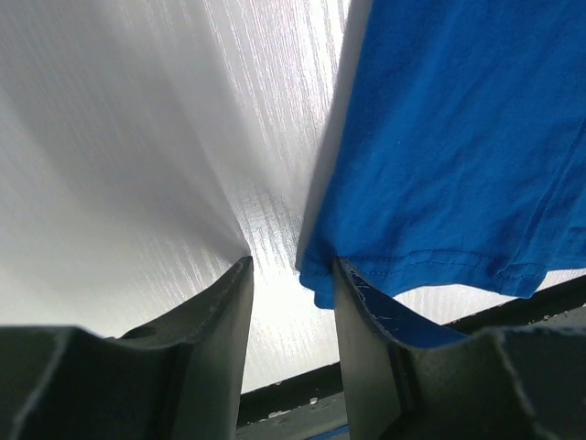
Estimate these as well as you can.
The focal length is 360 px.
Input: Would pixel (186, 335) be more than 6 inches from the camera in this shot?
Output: nope
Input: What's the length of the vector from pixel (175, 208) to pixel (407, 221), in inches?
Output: From pixel (175, 208) to pixel (407, 221) it is 3.8 inches.
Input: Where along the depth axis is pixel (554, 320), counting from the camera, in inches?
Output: The range from the camera to pixel (554, 320) is 10.4 inches.
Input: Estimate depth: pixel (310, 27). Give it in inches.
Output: From where the picture was taken, pixel (310, 27) is about 4.0 inches away.
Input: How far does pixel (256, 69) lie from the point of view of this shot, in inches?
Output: The camera sees pixel (256, 69) at a depth of 4.1 inches.
